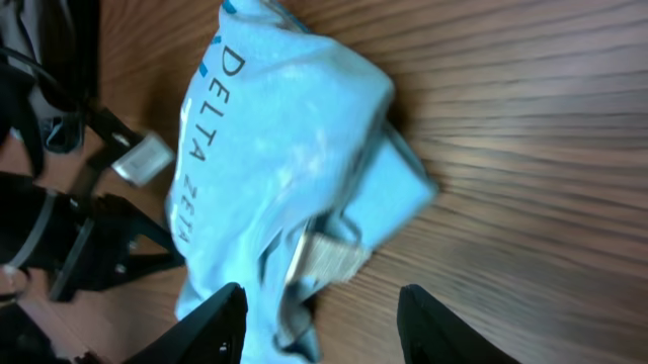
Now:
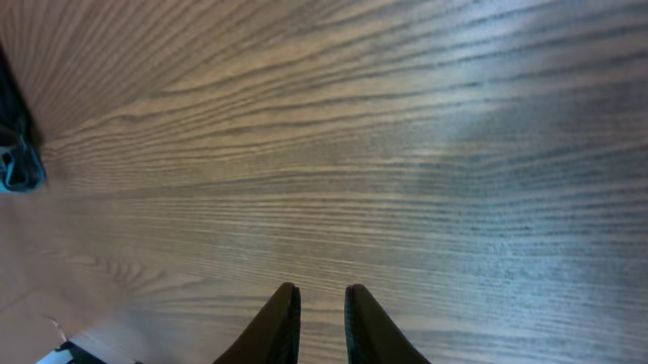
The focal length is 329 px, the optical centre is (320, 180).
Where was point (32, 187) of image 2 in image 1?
[66, 152]
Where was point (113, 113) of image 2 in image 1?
hidden
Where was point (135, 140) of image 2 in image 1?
hidden
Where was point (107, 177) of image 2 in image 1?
hidden
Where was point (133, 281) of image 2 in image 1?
hidden
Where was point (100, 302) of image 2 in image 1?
hidden
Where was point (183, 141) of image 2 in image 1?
hidden
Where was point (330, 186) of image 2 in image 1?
[387, 270]
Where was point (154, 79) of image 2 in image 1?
hidden
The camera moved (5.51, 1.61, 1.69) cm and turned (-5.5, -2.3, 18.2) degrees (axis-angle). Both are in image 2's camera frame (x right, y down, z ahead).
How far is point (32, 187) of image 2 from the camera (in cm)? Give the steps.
In image 1: (66, 152)
Lens distortion: small
Without the rotation = (66, 152) rotated by (5.5, 2.3, -18.2) degrees = (85, 199)
Parallax in x = 85 − 32 = 53 px
Pixels from centre = 85 − 320 = -235 px
Depth = (focal length × move right − pixels from centre × move ahead) / parallax = (329 × 5.51 − (-235) × 1.69) / 53 = (1812.79 − (-397.15)) / 53 = 2209.94 / 53 = 41.7 cm
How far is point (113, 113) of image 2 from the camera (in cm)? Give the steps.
In image 1: hidden, so can't triangulate
Depth ≈ 28.2 cm
